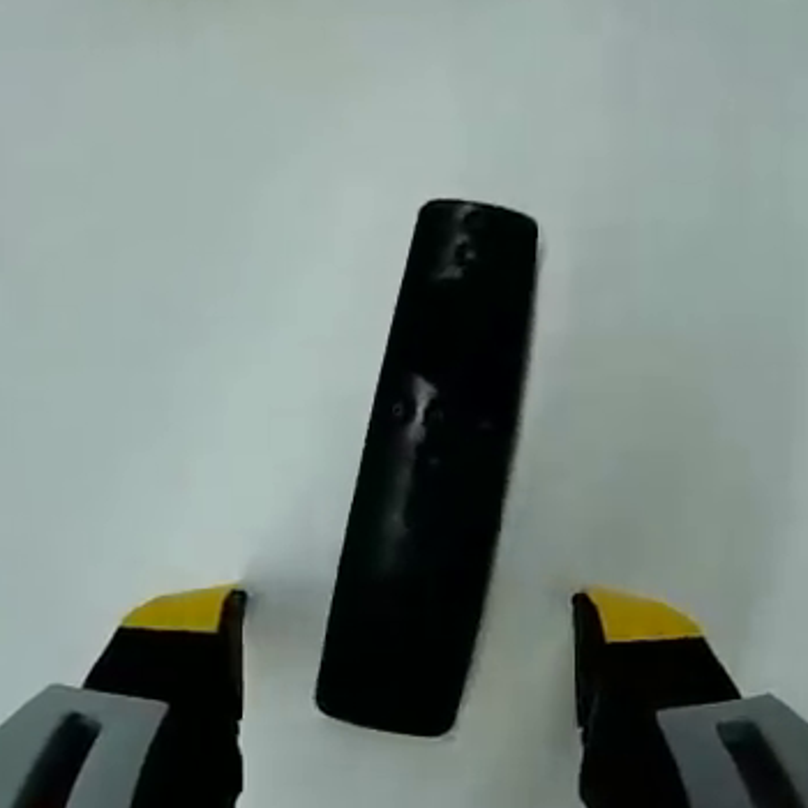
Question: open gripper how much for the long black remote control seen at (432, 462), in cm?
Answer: 3.8 cm

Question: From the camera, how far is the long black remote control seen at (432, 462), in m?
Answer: 0.123 m

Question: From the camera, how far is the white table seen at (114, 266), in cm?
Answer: 15.6 cm

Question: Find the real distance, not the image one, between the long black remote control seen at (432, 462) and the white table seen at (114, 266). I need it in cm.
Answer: 13.5 cm

